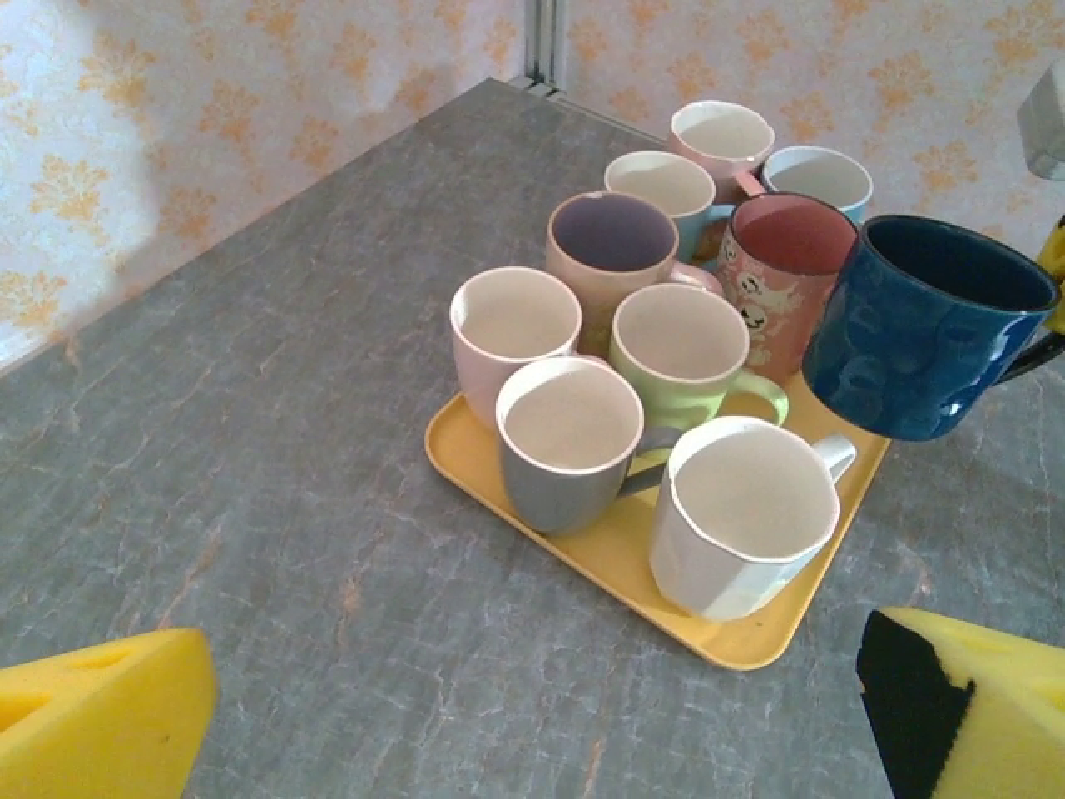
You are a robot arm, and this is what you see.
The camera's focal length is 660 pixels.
With the camera looking straight north, which compass direction, east or west, leads from the dark blue glazed ceramic mug at [932, 325] toward the white faceted mug at [743, 516]? -> west
If the robot was trying to centre the dark blue glazed ceramic mug at [932, 325], did its aim overshoot to the left? -> yes
Scanning the photo from top to bottom, which of the dark blue glazed ceramic mug at [932, 325] or the white faceted mug at [743, 516] would you reach last? -> the white faceted mug
Calling sorted(objects, key=lambda o: o.y) on pixel coordinates with y pointing down, which is last, the dark blue glazed ceramic mug at [932, 325] or the white faceted mug at [743, 516]? -> the white faceted mug
